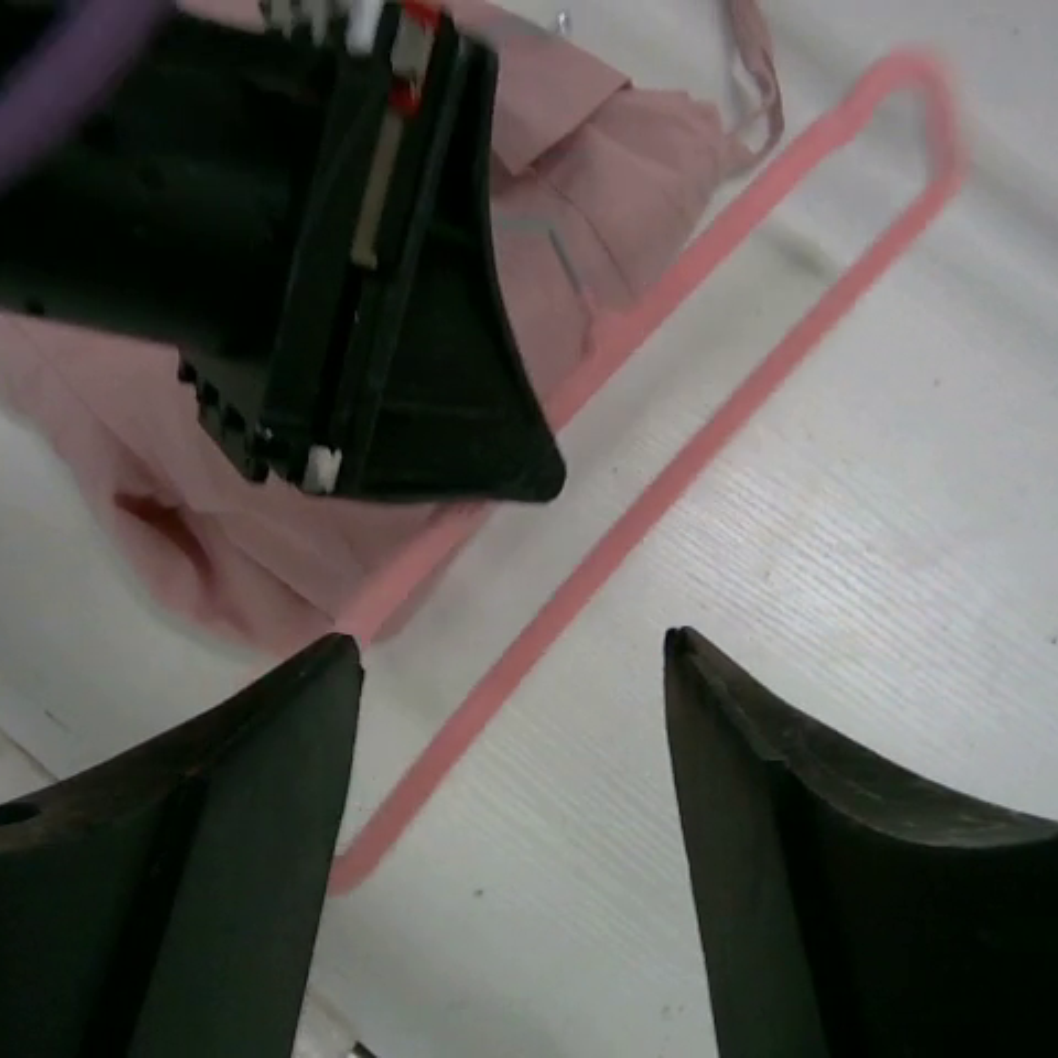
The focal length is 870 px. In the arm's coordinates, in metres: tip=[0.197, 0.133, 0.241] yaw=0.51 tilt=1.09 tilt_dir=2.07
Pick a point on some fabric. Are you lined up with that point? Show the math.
Fabric: pixel (609, 166)
Spot straight below the gripper: (519, 695)
Gap right in the picture: about 0.038 m
Gap up in the picture: about 0.210 m
Picture right, in the arm's axes = (cos(yaw), sin(yaw)) = (cos(0.51), sin(0.51)) = (0.873, 0.488)
Picture up, in the arm's axes = (-sin(yaw), cos(yaw)) = (-0.488, 0.873)
Move = gap right * picture right + gap up * picture up = 0.038 * (0.873, 0.488) + 0.210 * (-0.488, 0.873) = (-0.069, 0.202) m
Goal = tip + move = (0.197, 0.133) + (-0.069, 0.202) = (0.128, 0.335) m
Distance to move = sqrt((-0.069)^2 + 0.202^2) = 0.213 m
Lined up (within 0.02 m)? 0.213 >= 0.02, so no
